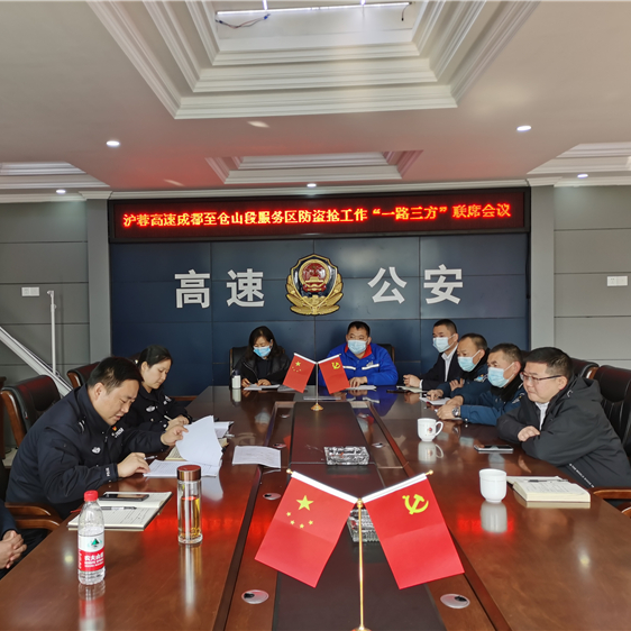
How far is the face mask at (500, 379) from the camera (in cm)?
360.0
